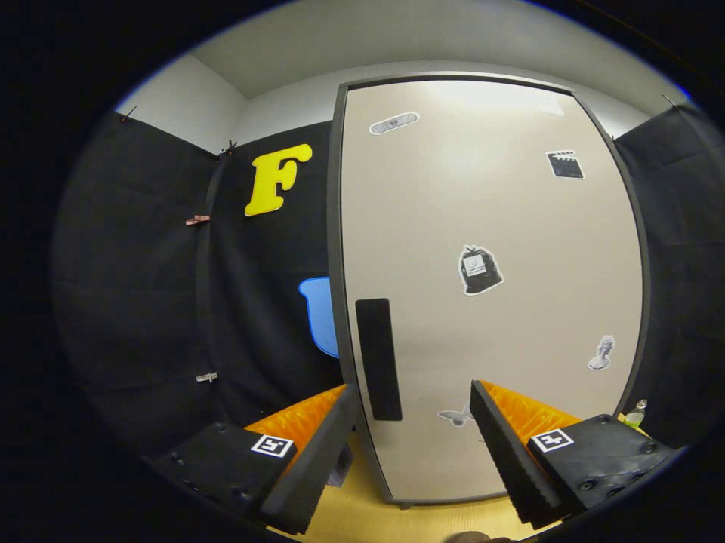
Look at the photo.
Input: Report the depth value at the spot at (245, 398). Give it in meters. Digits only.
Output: 0.746
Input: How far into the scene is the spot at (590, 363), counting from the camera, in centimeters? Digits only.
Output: 17.2
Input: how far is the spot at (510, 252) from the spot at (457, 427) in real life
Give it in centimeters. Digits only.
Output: 23.5
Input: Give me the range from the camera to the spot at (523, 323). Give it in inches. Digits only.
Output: 8.0
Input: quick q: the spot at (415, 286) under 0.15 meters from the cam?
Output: No
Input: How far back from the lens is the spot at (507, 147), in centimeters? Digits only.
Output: 21.1
